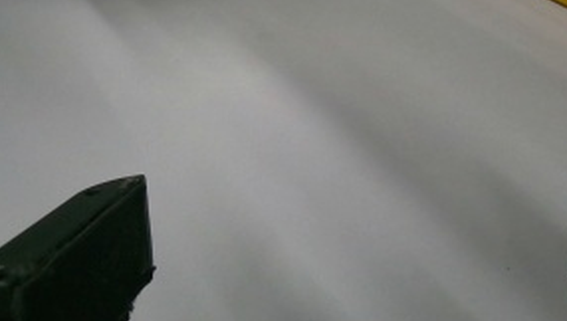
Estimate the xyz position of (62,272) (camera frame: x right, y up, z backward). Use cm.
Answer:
(-3.2, -1.6, -6.5)

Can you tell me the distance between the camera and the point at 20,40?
0.231 m

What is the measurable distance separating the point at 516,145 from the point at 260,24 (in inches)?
5.07

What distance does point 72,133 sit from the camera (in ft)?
0.621

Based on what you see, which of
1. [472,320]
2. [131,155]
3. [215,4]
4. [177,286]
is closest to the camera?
[472,320]

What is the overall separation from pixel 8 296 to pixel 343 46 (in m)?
0.166

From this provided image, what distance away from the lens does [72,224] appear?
7.2 centimetres

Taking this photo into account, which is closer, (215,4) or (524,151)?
(524,151)

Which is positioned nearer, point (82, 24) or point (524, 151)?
point (524, 151)

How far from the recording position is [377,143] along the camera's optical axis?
0.536 ft

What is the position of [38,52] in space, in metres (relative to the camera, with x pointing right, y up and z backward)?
(-0.122, 0.054, -0.224)

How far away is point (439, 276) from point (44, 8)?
24.3cm

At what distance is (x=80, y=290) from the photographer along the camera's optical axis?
69mm

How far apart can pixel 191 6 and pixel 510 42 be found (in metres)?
0.157

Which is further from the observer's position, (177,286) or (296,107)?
(296,107)

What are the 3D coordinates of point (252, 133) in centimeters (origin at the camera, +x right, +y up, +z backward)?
(-1.2, 1.1, -17.5)

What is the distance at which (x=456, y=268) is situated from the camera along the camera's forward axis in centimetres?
13.3

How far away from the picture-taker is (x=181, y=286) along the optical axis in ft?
0.474

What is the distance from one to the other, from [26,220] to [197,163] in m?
0.065

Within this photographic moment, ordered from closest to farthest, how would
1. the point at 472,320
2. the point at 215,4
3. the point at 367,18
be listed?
1. the point at 472,320
2. the point at 367,18
3. the point at 215,4

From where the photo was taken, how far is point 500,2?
0.195m

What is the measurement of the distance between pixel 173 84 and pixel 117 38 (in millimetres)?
49

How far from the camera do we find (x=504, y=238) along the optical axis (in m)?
0.136
